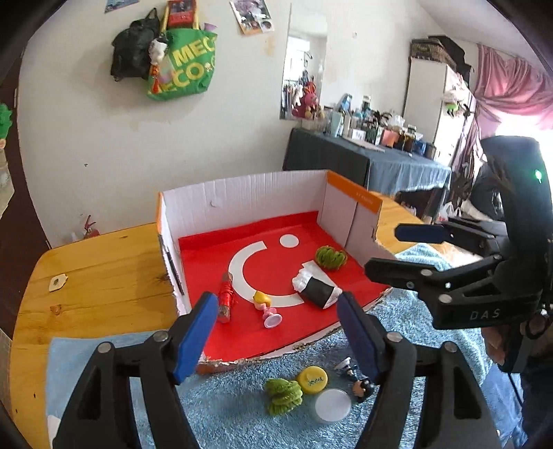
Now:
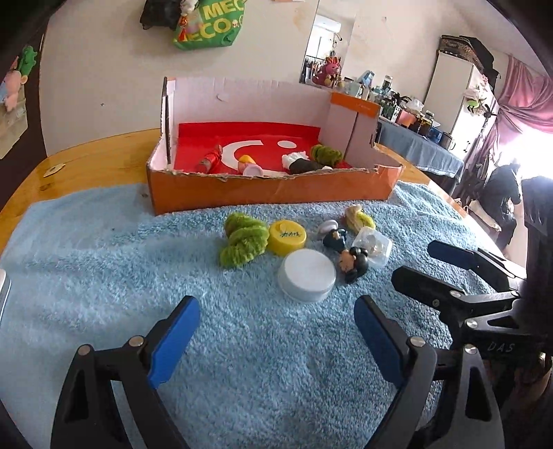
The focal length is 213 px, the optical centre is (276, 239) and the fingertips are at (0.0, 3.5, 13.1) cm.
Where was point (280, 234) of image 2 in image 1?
[308, 383]
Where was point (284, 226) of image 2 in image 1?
[310, 375]
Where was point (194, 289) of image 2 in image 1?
[257, 434]
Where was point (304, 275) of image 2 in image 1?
[329, 413]
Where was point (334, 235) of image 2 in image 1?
[348, 372]
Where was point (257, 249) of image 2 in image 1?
[294, 402]
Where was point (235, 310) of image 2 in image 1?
[288, 441]
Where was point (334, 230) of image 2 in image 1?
[348, 370]
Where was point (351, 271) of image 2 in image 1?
[362, 397]
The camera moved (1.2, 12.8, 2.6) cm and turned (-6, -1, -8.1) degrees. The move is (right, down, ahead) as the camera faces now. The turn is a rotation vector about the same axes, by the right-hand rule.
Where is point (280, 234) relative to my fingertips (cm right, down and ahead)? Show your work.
Match in image 1: (308, 383)
Lens distortion: too large to triangulate
Estimated depth ≈ 15.7 cm
Right of the camera = (x − centre x) × depth ÷ focal length = (280 − 276) × 15.7 ÷ 213 = 0.3 cm
Down from the camera = (y − centre y) × depth ÷ focal length = (234 − 239) × 15.7 ÷ 213 = -0.4 cm
Offset = (right, down, depth) − fingertips = (0.3, -0.4, 15.7) − (0.0, 3.5, 13.1) = (0.3, -3.9, 2.6) cm
If I closed now, would that point be between the fingertips? no
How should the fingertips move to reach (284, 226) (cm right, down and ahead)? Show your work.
Match in image 1: (310, 375)
Lens distortion: too large to triangulate
Estimated depth ≈ 16.5 cm
Right of the camera = (x − centre x) × depth ÷ focal length = (284 − 276) × 16.5 ÷ 213 = 0.6 cm
Down from the camera = (y − centre y) × depth ÷ focal length = (226 − 239) × 16.5 ÷ 213 = -1.0 cm
Offset = (right, down, depth) − fingertips = (0.6, -1.0, 16.5) − (0.0, 3.5, 13.1) = (0.6, -4.5, 3.4) cm
If I closed now, would that point be between the fingertips? no
